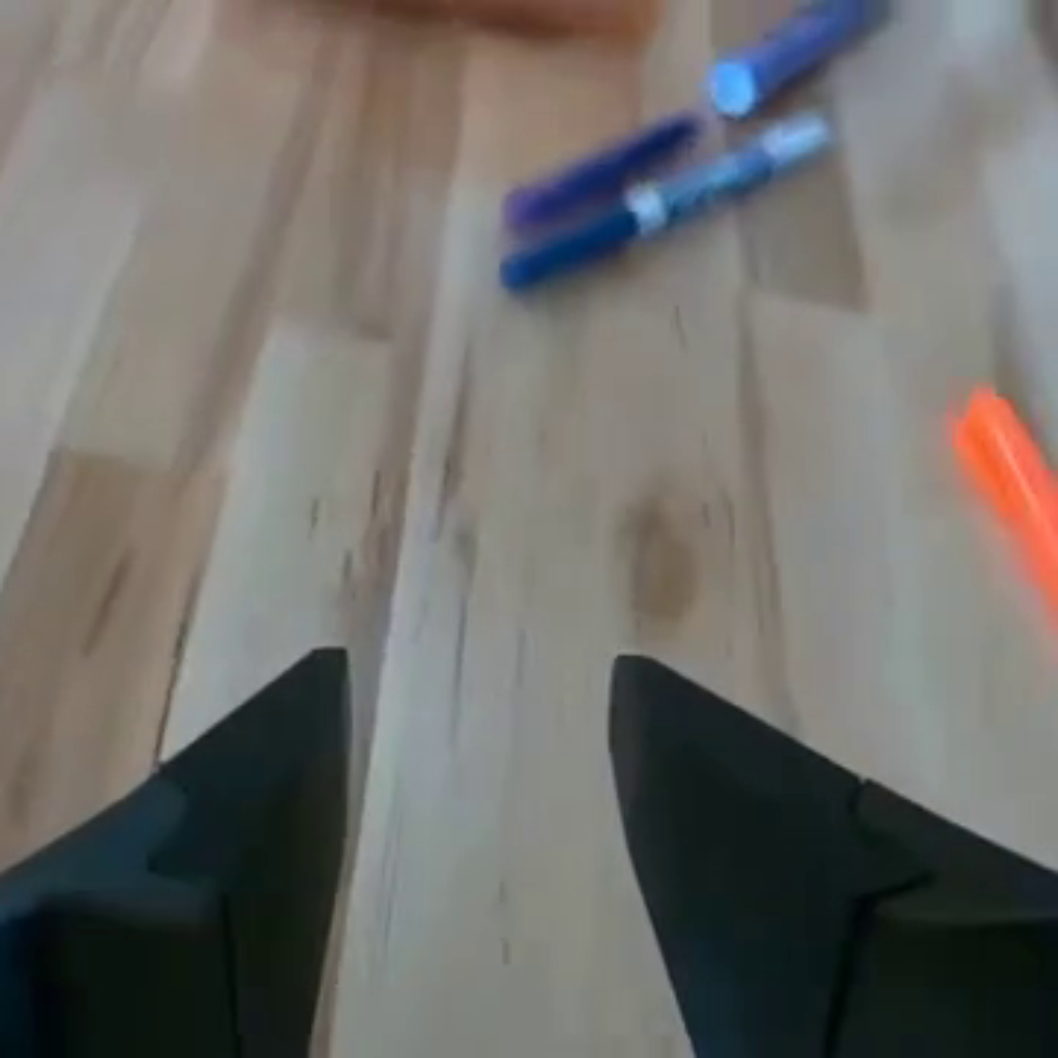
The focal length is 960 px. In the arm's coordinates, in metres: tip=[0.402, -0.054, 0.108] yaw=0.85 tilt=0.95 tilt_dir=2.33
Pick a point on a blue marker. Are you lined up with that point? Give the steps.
Blue marker: at (671, 201)
Where the gripper would land if it went straight down: (401, 912)
Error right in the image ≈ 0.078 m
Error up in the image ≈ 0.203 m
Image right, in the arm's axes = (cos(yaw), sin(yaw)) = (cos(0.85), sin(0.85)) = (0.660, 0.751)
Image up, in the arm's axes = (-sin(yaw), cos(yaw)) = (-0.751, 0.660)
Move = error right × image right + error up × image up = 0.078 × (0.660, 0.751) + 0.203 × (-0.751, 0.660) = (-0.101, 0.193) m
New position = tip + move = (0.402, -0.054) + (-0.101, 0.193) = (0.301, 0.139) m
Length of the move = √((-0.101)² + 0.193²) = 0.218 m
Lined up (within 0.02 m)? 0.218 ≥ 0.02, so no
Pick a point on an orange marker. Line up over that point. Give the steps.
Orange marker: at (997, 451)
Where the gripper would land if it went straight down: (401, 912)
Error right in the image ≈ 0.159 m
Error up in the image ≈ 0.119 m
Image right, in the arm's axes = (cos(yaw), sin(yaw)) = (cos(0.85), sin(0.85)) = (0.660, 0.751)
Image up, in the arm's axes = (-sin(yaw), cos(yaw)) = (-0.751, 0.660)
Move = error right × image right + error up × image up = 0.159 × (0.660, 0.751) + 0.119 × (-0.751, 0.660) = (0.016, 0.198) m
New position = tip + move = (0.402, -0.054) + (0.016, 0.198) = (0.418, 0.144) m
Length of the move = √(0.016² + 0.198²) = 0.199 m
Lined up before the move (within 0.02 m)? 0.199 ≥ 0.02, so no
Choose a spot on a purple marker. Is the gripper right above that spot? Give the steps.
Purple marker: at (753, 74)
Where the gripper would land if it went straight down: (401, 912)
Error right in the image ≈ 0.113 m
Error up in the image ≈ 0.262 m
Image right, in the arm's axes = (cos(yaw), sin(yaw)) = (cos(0.85), sin(0.85)) = (0.660, 0.751)
Image up, in the arm's axes = (-sin(yaw), cos(yaw)) = (-0.751, 0.660)
Move = error right × image right + error up × image up = 0.113 × (0.660, 0.751) + 0.262 × (-0.751, 0.660) = (-0.122, 0.258) m
New position = tip + move = (0.402, -0.054) + (-0.122, 0.258) = (0.280, 0.204) m
Length of the move = √((-0.122)² + 0.258²) = 0.285 m
Lined up (within 0.02 m)? 0.285 ≥ 0.02, so no
